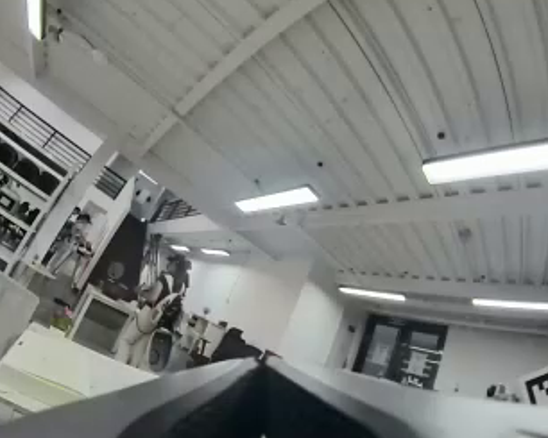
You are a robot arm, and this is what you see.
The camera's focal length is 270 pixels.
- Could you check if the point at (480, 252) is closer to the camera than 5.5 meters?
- Yes.
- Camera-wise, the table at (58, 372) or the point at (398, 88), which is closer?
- The table at (58, 372).
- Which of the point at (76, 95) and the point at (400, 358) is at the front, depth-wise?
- The point at (76, 95).
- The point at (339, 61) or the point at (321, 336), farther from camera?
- The point at (321, 336).
